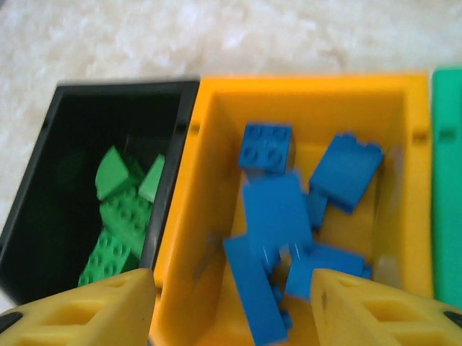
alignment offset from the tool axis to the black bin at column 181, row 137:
Left 3 cm; up 2 cm
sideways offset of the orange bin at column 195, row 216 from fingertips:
Left 2 cm
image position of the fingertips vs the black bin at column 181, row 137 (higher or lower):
Lower
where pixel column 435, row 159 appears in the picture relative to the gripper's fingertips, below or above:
Above
